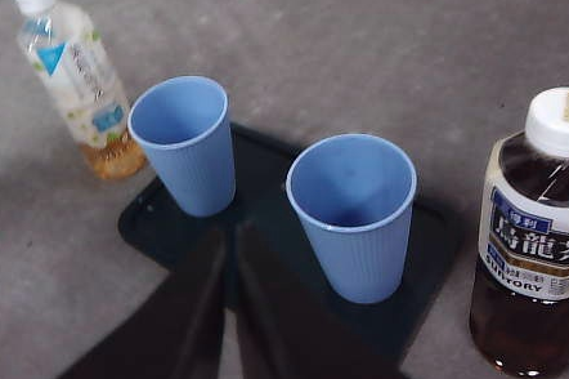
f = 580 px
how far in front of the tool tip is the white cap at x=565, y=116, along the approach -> 5.2 inches.
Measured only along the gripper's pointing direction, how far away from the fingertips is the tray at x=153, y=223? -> 13.6 inches.
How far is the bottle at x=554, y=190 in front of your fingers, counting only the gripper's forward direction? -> 5.1 inches.
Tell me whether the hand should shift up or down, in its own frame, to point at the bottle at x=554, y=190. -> Down.
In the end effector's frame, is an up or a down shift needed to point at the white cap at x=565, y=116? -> Down.
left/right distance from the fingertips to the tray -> 2.6 inches left.
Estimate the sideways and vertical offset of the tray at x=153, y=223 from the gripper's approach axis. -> 2.6 inches left; 8.5 inches down.
